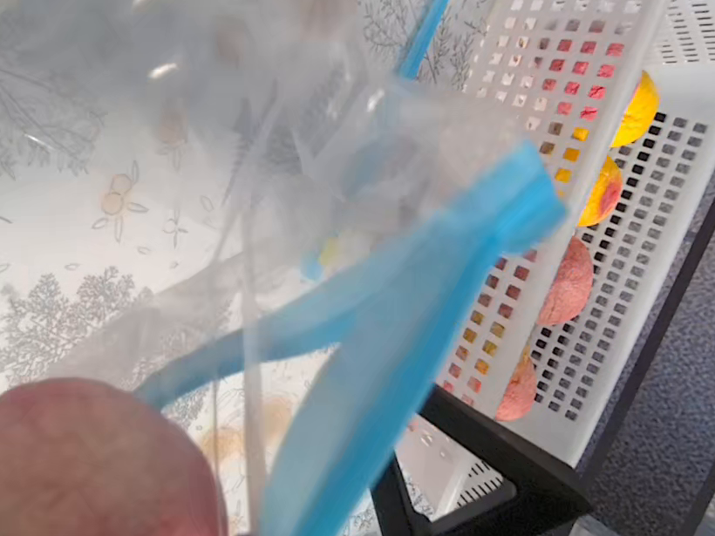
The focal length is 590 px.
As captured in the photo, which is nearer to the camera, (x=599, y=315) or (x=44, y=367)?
(x=44, y=367)

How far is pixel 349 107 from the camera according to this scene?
0.313 metres

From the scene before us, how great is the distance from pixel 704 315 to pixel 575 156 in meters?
0.441

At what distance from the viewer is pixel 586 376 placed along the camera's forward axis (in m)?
0.546

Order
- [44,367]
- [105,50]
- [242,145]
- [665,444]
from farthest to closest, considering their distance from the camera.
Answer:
[665,444]
[242,145]
[44,367]
[105,50]

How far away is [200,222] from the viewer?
0.861 feet

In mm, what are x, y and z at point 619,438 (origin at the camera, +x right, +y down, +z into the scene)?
(270, 168, 705)

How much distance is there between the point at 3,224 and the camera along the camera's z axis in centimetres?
19.0

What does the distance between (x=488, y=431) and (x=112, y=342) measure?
156mm

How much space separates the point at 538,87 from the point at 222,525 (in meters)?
0.297

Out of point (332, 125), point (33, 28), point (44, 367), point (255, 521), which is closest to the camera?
point (255, 521)

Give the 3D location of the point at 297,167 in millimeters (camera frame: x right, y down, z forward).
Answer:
(-32, -49, 300)

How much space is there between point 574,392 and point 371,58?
1.152ft

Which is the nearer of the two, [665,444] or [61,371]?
[61,371]

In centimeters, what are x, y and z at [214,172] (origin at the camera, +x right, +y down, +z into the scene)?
(-6.6, -4.1, 25.7)

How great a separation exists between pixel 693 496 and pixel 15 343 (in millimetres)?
667

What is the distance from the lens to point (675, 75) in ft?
1.649

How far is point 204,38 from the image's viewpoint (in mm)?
226

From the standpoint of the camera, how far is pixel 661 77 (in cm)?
50.8

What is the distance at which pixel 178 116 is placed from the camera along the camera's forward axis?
0.757 feet

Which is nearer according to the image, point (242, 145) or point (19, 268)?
point (19, 268)

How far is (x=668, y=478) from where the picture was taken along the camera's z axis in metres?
0.678

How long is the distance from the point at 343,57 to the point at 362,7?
25 mm
